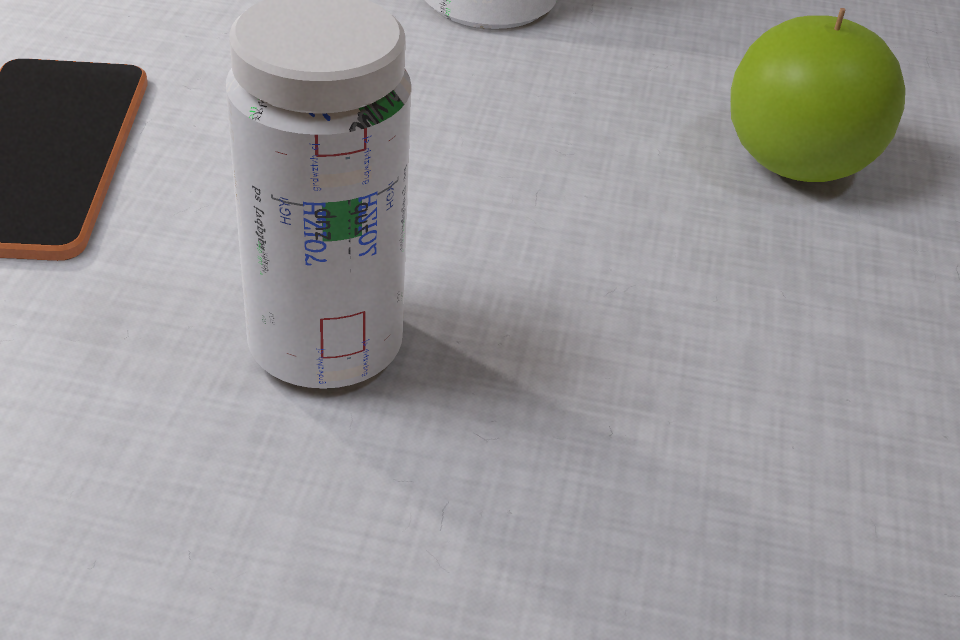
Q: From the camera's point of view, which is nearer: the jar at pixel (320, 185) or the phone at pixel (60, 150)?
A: the jar
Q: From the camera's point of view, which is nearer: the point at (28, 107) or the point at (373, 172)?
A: the point at (373, 172)
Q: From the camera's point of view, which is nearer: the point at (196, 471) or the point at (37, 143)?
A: the point at (196, 471)
